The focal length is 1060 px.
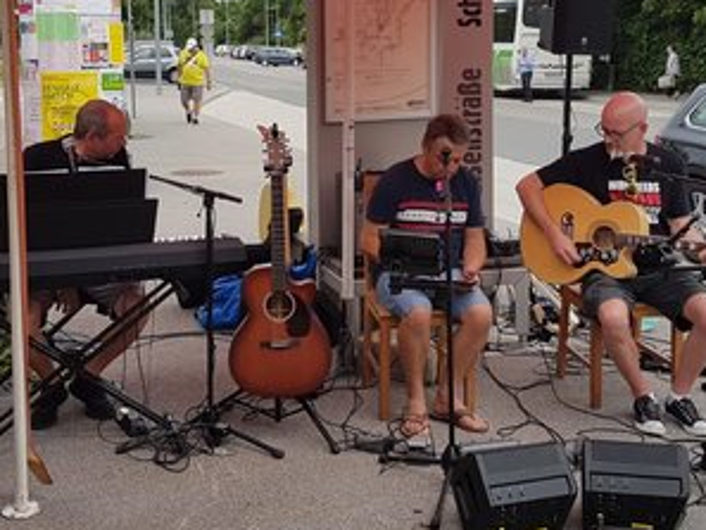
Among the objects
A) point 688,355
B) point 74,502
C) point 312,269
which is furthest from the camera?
point 312,269

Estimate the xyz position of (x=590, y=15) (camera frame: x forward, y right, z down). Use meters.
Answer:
(5.91, 1.36, -1.42)

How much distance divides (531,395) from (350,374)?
0.97 metres

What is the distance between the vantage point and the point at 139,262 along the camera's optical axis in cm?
439

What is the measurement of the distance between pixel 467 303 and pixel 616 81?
29995 millimetres

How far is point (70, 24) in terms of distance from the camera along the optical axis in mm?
12734

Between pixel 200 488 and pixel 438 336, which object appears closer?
pixel 200 488

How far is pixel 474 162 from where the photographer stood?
6.20 meters

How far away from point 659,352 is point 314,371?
222 centimetres

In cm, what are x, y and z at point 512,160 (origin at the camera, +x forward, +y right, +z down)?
(1503, 228, -150)

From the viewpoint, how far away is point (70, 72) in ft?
42.2

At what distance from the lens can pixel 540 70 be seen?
28.2 metres

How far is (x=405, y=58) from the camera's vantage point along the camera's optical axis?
19.8 ft

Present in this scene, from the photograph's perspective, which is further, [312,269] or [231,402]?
[312,269]

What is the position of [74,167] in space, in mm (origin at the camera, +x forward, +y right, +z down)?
(5153, -1339, -475)

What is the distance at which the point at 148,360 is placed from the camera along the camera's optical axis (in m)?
6.03

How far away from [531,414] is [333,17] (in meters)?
2.34

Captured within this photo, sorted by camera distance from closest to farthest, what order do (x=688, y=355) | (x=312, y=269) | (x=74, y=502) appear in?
(x=74, y=502)
(x=688, y=355)
(x=312, y=269)

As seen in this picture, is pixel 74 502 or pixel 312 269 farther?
pixel 312 269

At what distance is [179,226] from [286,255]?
5014mm

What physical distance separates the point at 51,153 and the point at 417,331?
203cm

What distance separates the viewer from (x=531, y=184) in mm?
5239

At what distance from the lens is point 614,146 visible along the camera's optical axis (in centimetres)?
519
